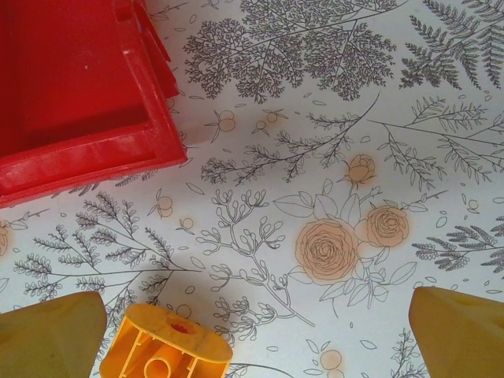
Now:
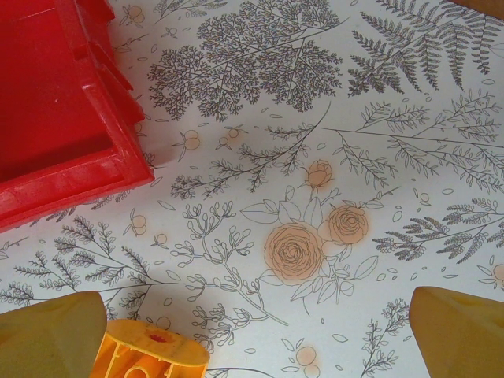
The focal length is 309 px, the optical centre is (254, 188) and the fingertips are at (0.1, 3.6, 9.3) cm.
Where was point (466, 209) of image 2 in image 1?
out of view
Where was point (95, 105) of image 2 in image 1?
[134, 73]
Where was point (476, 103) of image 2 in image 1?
out of view
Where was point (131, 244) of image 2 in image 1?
[155, 226]
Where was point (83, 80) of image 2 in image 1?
[124, 44]
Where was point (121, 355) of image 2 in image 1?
[142, 343]
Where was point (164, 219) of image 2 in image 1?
[191, 203]
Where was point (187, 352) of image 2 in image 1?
[210, 346]
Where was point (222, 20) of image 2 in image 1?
out of view
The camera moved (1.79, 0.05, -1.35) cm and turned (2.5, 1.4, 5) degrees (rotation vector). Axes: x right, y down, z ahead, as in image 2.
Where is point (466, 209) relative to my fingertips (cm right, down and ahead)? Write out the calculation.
Same point in image 1: out of view, so can't triangulate
Depth by eye ≈ 20.7 cm
Right of the camera ≈ 14.4 cm
Down from the camera ≈ 1.4 cm
Offset = (right, down, depth) − fingertips = (14.4, 1.4, 20.7) − (0.1, 3.6, 9.3) = (14.3, -2.2, 11.4) cm
Between the fingers? no
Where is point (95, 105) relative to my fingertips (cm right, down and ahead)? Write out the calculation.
Same point in image 1: (134, 73)
Lens distortion: small
With the camera's turn undone = (134, 73) rotated by (-2.5, -1.4, -5) degrees = (118, 98)
Disparity in x = 118 − 95 = 23 px
Pixels from centre = 118 − 254 = -136 px
Depth = (focal length × move right − pixels from centre × move ahead) ÷ disparity = (309 × 1.79 − (-136) × (-1.35)) ÷ 23 = (553.11 − 183.6) ÷ 23 = 369.51 ÷ 23 = 16.1 cm
Right of the camera = (x − centre x) × depth ÷ focal length = (95 − 254) × 16.1 ÷ 309 = -8.3 cm
Down from the camera = (y − centre y) × depth ÷ focal length = (105 − 188) × 16.1 ÷ 309 = -4.3 cm
Offset = (right, down, depth) − fingertips = (-8.3, -4.3, 16.1) − (0.1, 3.6, 9.3) = (-8.4, -7.9, 6.8) cm
Between the fingers? no
